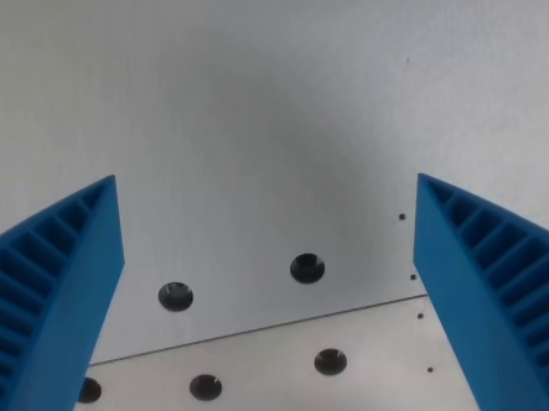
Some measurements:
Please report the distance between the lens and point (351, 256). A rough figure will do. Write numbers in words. Fifteen inches
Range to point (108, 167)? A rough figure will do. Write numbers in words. Fourteen inches
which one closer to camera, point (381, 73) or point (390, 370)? Point (381, 73)
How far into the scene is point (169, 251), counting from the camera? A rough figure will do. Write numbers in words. Fifteen inches
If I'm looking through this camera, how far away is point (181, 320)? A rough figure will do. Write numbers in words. Sixteen inches
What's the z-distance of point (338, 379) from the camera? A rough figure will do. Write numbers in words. Sixteen inches
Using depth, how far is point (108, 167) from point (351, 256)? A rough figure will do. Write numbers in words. Five inches
